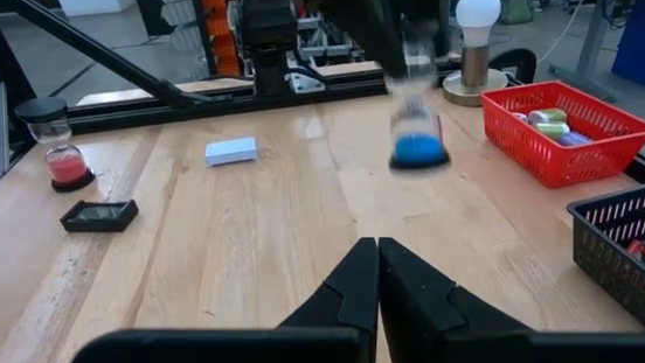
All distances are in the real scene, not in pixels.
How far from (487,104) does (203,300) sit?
1.229 feet

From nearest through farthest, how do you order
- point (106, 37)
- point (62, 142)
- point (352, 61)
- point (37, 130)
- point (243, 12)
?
point (37, 130) < point (62, 142) < point (243, 12) < point (352, 61) < point (106, 37)

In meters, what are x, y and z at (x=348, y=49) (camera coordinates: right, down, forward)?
(0.149, -0.733, 2.109)

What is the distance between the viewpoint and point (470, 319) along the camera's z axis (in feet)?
0.195

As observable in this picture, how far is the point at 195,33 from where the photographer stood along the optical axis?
249.2cm

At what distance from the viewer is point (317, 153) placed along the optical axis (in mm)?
483

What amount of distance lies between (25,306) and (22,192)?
209 millimetres

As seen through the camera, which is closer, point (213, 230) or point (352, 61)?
point (213, 230)

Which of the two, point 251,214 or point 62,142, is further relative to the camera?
point 62,142

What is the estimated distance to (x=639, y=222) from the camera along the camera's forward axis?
0.299 m

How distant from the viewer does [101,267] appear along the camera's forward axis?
34.5 cm

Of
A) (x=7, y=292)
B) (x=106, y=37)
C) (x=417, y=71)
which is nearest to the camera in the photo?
(x=417, y=71)

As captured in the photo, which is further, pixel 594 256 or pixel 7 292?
pixel 7 292

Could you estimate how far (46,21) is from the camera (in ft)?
1.694

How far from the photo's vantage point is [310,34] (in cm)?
208.1

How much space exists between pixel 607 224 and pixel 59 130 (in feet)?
1.770

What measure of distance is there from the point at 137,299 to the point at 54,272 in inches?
3.82

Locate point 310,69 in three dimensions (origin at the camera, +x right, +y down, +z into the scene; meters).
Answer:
(-0.019, -0.184, 0.625)

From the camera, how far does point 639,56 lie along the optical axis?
2.556 metres

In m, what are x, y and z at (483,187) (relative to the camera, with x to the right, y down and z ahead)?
(0.171, 0.006, 0.395)

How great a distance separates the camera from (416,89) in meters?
0.261

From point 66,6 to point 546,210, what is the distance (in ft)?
18.946

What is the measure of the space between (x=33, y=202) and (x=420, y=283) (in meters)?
0.507
